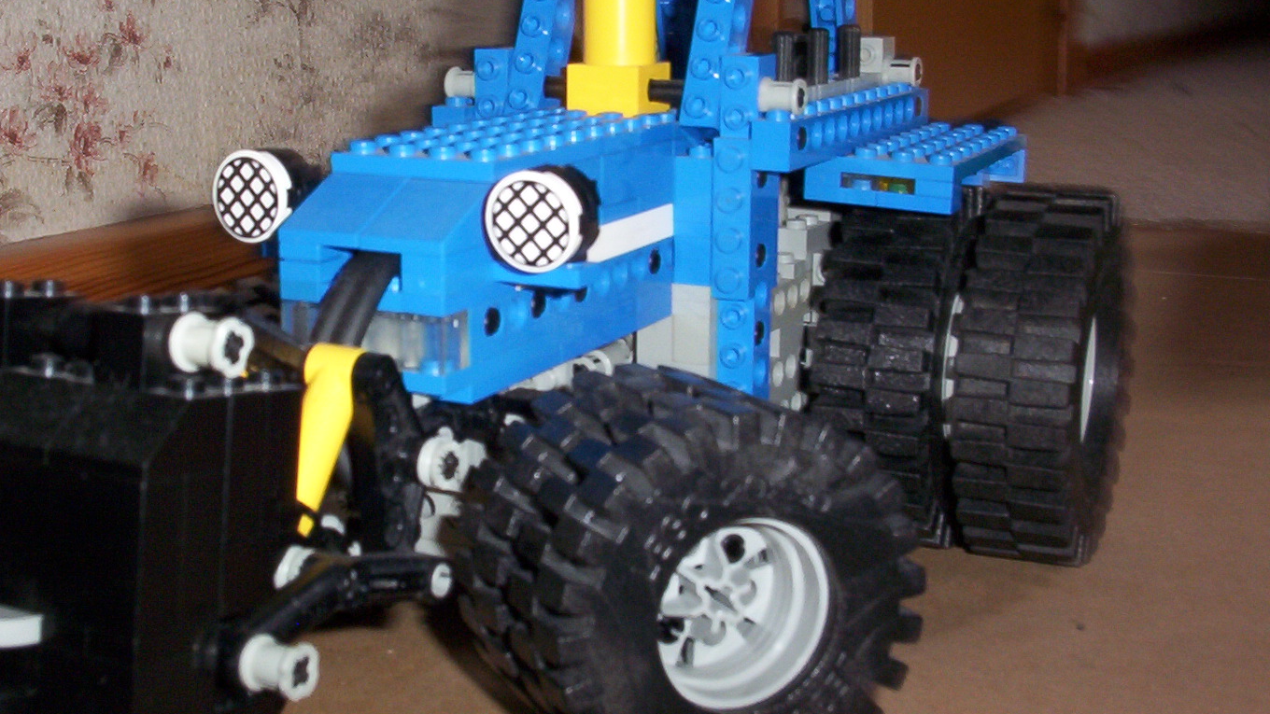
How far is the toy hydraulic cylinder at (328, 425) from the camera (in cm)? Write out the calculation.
Edge pixels: (333, 343), (309, 509)
Physical size: about 2.7 cm
Apparent size = sqrt((333 - 309)^2 + (509 - 343)^2) = 168 px
Focal length: about 1720 px
Depth = focal length * physical size / apparent size = 1720 * 2.7 / 168 = 27.6 cm
